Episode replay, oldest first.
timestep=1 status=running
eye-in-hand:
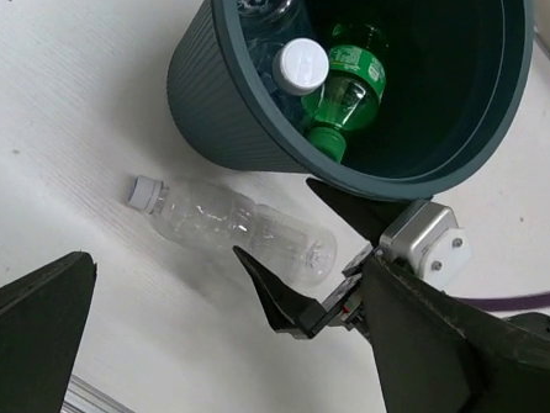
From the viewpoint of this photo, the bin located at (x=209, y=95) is 33.6 cm away.
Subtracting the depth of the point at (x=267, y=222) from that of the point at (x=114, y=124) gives -7.0 cm.
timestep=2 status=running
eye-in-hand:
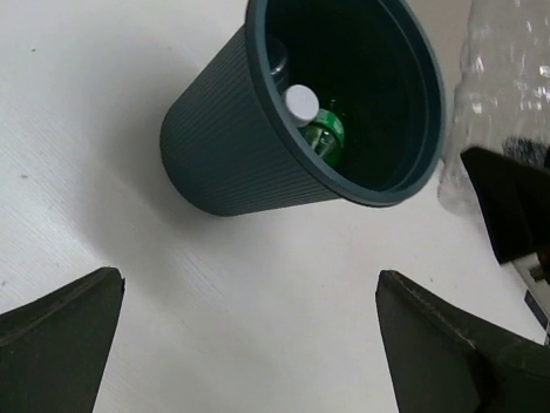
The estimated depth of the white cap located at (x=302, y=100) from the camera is 36.9 cm.
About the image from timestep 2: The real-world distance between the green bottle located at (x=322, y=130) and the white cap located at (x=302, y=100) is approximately 8.7 cm.
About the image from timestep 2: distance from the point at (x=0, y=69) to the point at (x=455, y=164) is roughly 43.2 cm
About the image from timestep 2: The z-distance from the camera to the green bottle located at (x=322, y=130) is 45.2 cm.
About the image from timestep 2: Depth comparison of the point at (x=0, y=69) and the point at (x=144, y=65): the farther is the point at (x=144, y=65).
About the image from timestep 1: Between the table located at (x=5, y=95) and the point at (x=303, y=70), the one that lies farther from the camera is the table located at (x=5, y=95).
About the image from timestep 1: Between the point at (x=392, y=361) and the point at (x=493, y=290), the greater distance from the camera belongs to the point at (x=493, y=290).
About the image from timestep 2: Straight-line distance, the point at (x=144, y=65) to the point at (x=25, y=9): 13.3 cm.
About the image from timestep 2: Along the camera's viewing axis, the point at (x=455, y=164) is 31.5 cm out.
